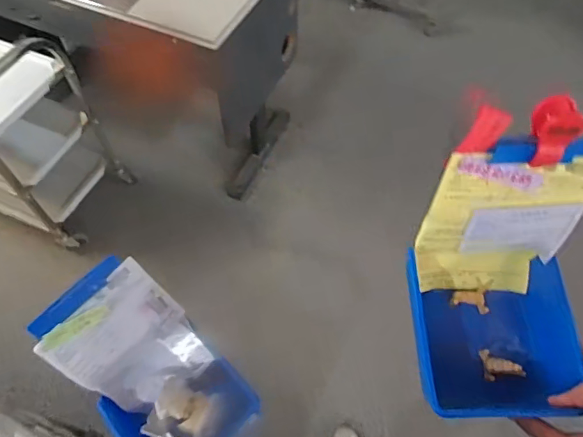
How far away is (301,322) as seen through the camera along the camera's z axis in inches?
80.27

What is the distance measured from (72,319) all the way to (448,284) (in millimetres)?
440

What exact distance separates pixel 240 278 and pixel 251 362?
38.4 cm

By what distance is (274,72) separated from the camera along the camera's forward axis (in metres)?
1.821

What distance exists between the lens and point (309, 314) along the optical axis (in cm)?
204.0

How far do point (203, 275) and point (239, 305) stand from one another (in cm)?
21.2

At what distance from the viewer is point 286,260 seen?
2.026 m

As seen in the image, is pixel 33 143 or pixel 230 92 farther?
pixel 230 92

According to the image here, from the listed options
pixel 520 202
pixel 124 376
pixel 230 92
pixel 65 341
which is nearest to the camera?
pixel 520 202

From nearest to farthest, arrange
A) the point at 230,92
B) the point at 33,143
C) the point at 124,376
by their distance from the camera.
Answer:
the point at 124,376 < the point at 33,143 < the point at 230,92

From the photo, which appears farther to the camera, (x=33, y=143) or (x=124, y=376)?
(x=33, y=143)

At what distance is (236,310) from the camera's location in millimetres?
2056

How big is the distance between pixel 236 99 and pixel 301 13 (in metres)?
1.193

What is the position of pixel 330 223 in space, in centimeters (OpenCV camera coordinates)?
(17.4, 2.3, 200.8)

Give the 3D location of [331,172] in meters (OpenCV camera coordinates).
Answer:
(0.178, -0.205, 2.022)

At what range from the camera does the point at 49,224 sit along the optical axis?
1535 mm

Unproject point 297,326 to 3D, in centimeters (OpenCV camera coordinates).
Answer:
(2.5, 48.8, 204.5)

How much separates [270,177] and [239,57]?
0.525 metres

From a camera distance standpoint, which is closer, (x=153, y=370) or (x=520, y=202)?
(x=520, y=202)

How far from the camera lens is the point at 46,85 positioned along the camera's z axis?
136.9cm

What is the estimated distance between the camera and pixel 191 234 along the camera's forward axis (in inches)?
79.73

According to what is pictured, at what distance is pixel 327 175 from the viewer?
2015mm

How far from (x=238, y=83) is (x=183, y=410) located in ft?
4.768
